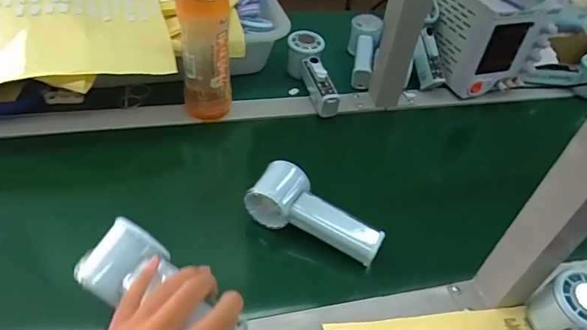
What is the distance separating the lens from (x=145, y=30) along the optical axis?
1.919 ft

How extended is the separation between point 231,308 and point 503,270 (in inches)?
10.75

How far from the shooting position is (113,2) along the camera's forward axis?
0.630m

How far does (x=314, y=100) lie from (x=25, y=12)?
15.54 inches

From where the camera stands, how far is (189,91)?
23.10 inches

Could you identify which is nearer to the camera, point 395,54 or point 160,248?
point 160,248

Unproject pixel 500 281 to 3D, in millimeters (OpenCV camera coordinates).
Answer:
(204, 114, 432)

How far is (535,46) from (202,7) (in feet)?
1.613

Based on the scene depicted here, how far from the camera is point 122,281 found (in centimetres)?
35.4

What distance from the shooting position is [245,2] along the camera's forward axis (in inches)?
27.82

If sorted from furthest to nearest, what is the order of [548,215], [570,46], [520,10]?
[570,46], [520,10], [548,215]

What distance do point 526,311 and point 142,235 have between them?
376mm

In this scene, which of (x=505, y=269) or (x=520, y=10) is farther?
(x=520, y=10)

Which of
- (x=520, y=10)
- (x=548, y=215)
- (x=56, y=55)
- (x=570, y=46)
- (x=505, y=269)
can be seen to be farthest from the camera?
(x=570, y=46)

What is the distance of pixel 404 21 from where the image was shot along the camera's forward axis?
1.901 feet

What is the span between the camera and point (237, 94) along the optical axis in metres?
0.720

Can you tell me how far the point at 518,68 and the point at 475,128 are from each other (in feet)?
0.374

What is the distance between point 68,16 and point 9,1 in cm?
7.9

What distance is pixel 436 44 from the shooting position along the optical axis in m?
0.720

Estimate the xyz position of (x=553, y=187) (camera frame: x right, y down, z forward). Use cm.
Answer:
(21.0, 1.8, 35.6)

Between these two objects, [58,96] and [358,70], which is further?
[358,70]

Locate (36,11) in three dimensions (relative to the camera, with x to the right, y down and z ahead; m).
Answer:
(-0.326, -0.195, 0.559)

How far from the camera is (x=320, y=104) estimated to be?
63.3 cm
